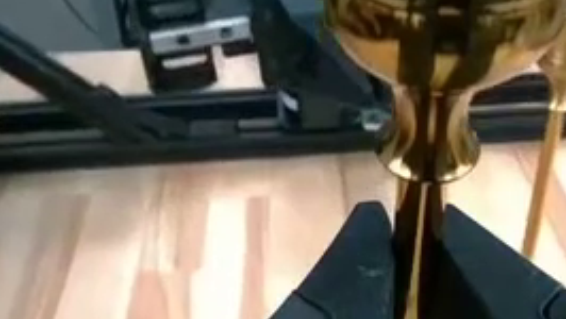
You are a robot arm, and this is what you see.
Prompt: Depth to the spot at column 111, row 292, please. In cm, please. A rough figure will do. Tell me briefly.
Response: Roughly 46 cm from the viewpoint.

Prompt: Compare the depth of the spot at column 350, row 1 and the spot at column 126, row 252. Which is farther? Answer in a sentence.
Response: The more distant is the spot at column 126, row 252.

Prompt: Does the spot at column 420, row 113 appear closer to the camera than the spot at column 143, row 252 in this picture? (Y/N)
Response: Y

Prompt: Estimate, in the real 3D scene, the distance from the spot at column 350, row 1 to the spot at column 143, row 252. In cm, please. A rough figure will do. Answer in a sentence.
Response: That's roughly 42 cm.

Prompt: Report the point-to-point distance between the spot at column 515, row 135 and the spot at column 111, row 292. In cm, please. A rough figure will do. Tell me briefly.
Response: approx 32 cm

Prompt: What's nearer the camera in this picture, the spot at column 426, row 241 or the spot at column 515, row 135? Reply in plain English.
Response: The spot at column 426, row 241, by the look of it.

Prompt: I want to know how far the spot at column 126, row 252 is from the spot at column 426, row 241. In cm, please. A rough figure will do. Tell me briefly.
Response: roughly 41 cm

